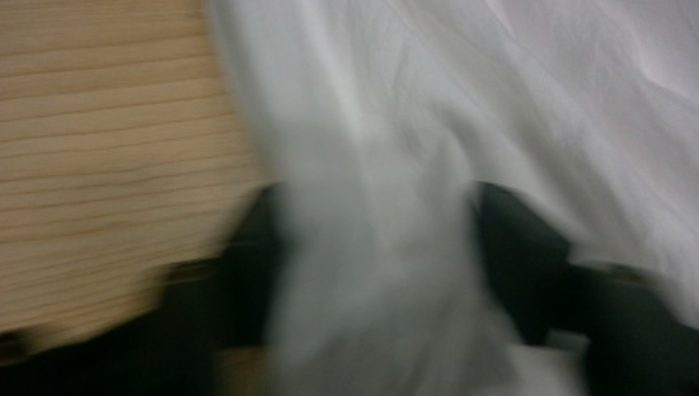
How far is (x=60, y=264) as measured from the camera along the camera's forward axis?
0.127m

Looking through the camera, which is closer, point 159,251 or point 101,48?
point 159,251

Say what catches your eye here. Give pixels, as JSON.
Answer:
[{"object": "white cloth", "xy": [379, 273]}]

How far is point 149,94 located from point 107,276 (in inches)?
2.83

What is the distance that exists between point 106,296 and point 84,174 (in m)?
0.050

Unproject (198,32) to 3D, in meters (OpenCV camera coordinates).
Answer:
(-0.063, -0.070, 0.149)

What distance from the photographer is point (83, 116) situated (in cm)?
13.9

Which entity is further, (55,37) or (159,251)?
(55,37)

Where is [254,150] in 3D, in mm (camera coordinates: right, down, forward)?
(-36, -18, 136)

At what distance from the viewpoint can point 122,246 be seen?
0.422 feet

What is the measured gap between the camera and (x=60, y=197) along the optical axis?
13.2cm

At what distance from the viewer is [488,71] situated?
16.8 cm

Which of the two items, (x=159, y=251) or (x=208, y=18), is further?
(x=208, y=18)

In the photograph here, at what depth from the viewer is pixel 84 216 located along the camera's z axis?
0.431 feet

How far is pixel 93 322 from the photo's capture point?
0.112 meters

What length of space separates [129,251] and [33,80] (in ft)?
0.279

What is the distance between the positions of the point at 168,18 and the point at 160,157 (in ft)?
0.213

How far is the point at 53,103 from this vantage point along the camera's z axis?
0.140 metres
